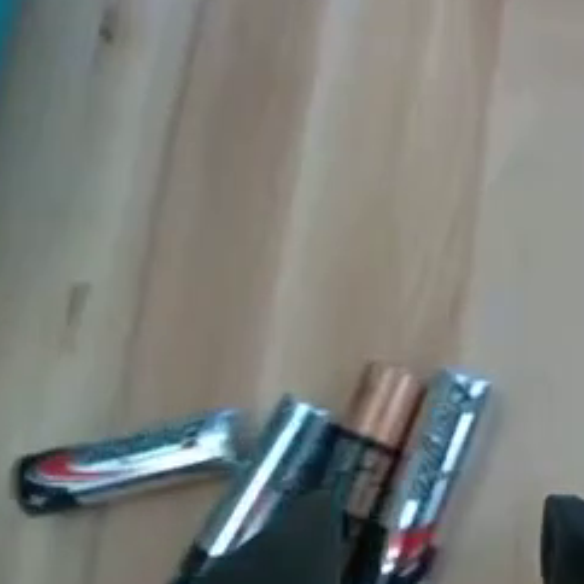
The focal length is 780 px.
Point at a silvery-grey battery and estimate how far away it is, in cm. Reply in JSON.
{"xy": [76, 476], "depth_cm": 16.6}
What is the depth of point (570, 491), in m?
0.160
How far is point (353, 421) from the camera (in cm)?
15.9
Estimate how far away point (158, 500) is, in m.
0.174
